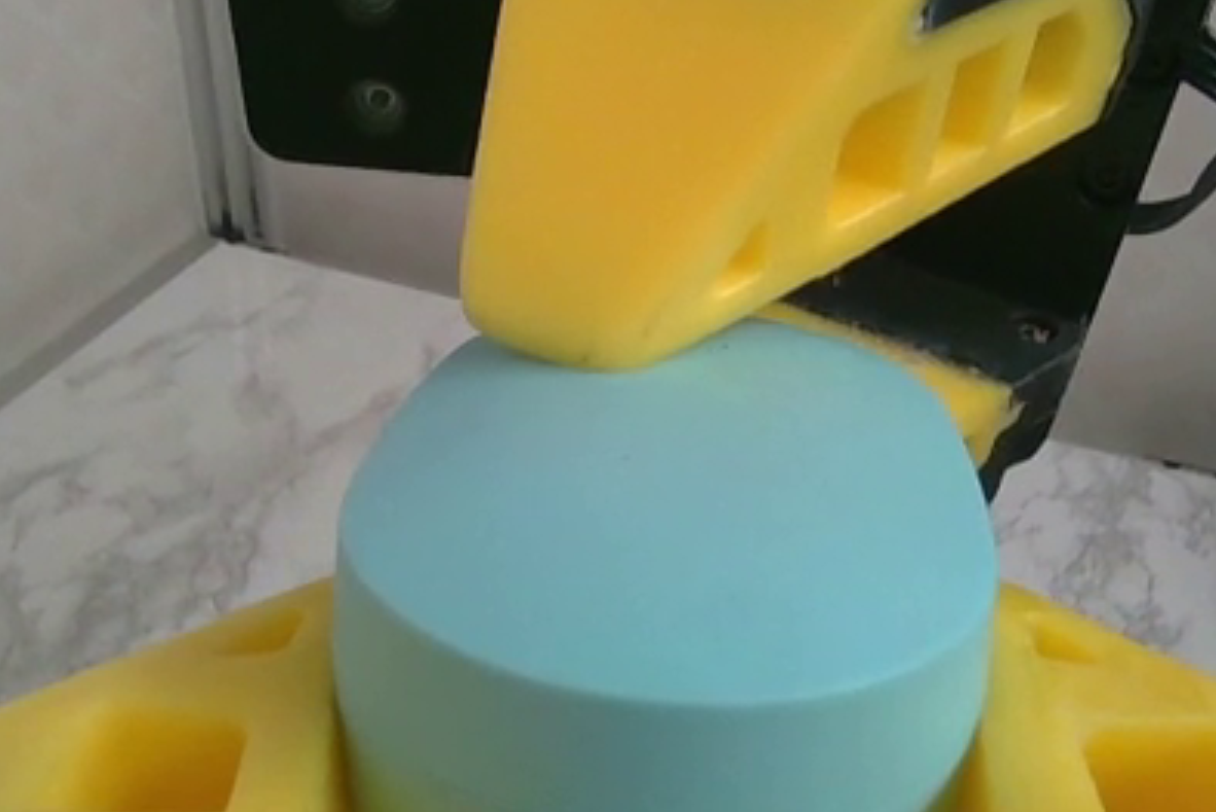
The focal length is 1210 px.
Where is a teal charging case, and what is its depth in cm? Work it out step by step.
Location: (665, 612)
Edges: (337, 673), (986, 673)
Span in the image = 986 − 337 = 649 px
True span ≈ 3.4 cm
Depth = focal length × true span ÷ span in the image = 1210 × 3.4 ÷ 649 = 6.3 cm
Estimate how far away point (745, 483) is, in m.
0.069
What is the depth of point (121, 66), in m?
0.750
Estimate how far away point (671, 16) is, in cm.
8.5
